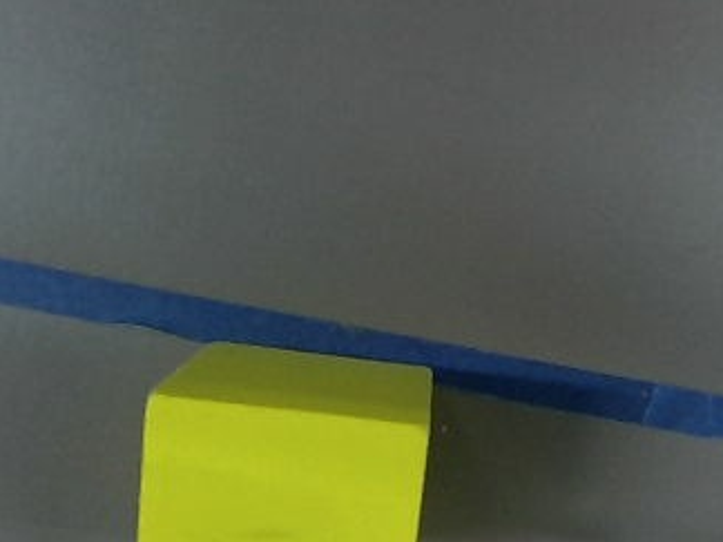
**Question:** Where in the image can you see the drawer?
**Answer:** No drawer visible

**Question:** Let me know the depth of the spot at pixel (x=166, y=5). (Unit: metres) Digits only.
**Answer:** 0.22

**Question:** What's the depth to the block @ (x=282, y=538)? (Unit: metres) Digits only.
**Answer:** 0.18

**Question:** Give me the depth of the spot at pixel (x=659, y=422). (Unit: metres) Digits only.
**Answer:** 0.22

